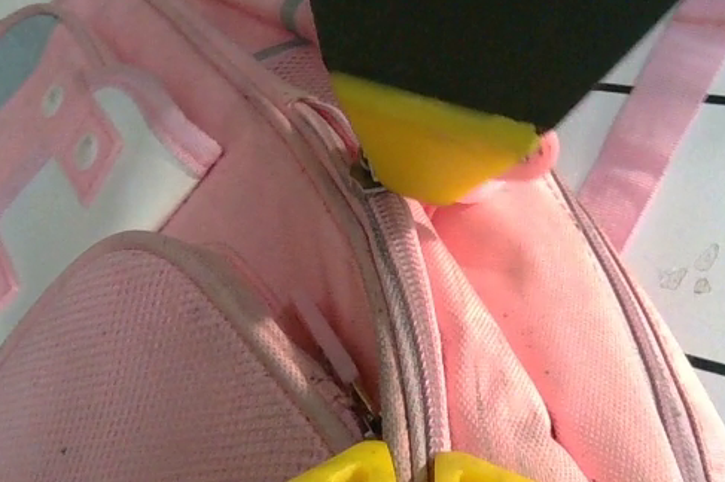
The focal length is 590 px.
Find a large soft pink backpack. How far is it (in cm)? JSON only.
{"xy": [179, 310], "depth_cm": 13.6}
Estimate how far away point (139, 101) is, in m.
0.19
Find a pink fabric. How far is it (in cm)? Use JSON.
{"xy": [678, 75], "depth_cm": 22.8}
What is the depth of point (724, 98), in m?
0.22
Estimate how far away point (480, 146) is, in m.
0.09
